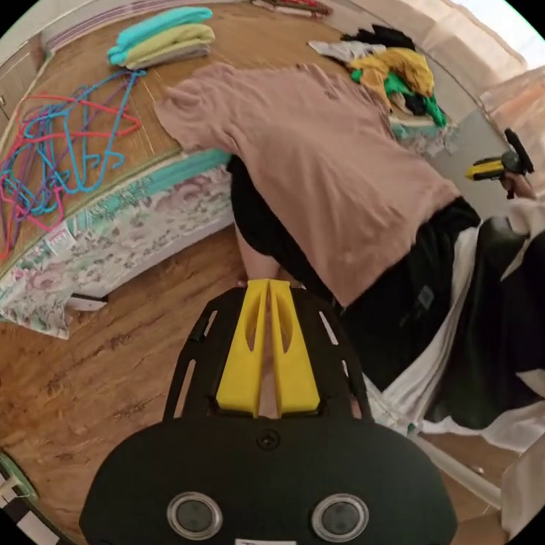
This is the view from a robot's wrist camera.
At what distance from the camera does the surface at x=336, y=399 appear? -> Around 59 millimetres
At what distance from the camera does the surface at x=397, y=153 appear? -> Around 344 millimetres
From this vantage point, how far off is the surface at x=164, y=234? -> Around 432 millimetres
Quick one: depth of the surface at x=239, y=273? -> Around 823 millimetres
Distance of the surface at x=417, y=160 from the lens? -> Around 341 millimetres
